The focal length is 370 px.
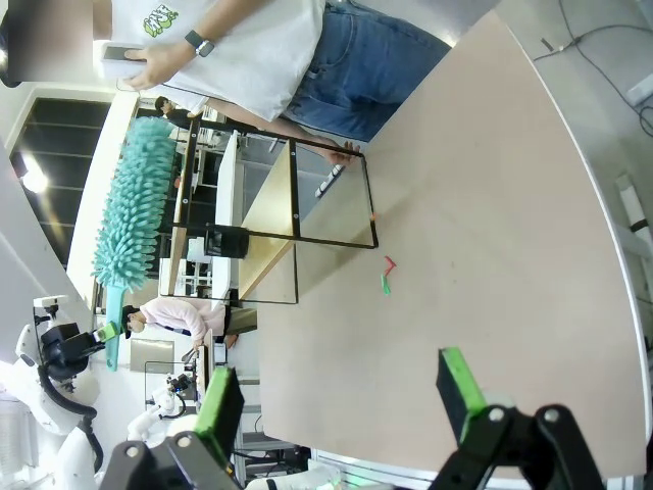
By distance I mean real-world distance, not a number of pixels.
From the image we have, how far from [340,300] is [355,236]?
13.9 centimetres

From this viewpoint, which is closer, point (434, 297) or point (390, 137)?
point (434, 297)

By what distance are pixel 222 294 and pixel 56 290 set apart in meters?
3.051

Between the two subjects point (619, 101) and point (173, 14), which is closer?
point (173, 14)

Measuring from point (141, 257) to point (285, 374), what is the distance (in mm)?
635

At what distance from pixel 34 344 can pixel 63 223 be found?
6154mm

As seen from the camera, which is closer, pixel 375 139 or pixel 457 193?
pixel 457 193

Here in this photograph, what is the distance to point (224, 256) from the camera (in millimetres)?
854

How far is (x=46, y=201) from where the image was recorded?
16.424ft

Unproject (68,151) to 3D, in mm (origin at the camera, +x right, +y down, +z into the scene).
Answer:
(-4706, -1837, 5333)

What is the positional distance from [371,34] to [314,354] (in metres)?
0.752

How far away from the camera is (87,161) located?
5.477m

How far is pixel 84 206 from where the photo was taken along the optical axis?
5305mm

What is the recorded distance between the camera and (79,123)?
5484 mm

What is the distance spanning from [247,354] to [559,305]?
4.270 metres

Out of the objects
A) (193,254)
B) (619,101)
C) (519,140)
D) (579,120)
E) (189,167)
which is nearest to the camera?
(519,140)

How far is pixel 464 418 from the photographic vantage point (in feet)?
0.322

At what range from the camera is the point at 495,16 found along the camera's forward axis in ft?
1.316

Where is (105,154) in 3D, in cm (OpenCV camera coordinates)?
(-400.4, -176.6, 562.6)

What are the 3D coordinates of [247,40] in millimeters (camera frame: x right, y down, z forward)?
(-167, -446, 670)

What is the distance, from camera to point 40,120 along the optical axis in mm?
5080

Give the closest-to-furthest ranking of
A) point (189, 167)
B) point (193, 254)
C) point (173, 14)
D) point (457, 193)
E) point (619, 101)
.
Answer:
point (457, 193)
point (189, 167)
point (173, 14)
point (619, 101)
point (193, 254)

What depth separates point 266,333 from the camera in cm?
119.4
